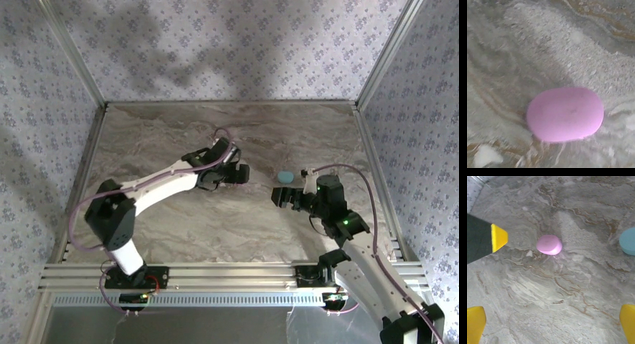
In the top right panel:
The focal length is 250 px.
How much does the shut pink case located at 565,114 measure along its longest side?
It comes to about 6.1 cm.
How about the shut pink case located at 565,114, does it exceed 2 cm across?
Yes
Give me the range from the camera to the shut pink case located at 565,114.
It's 18.9 cm away.
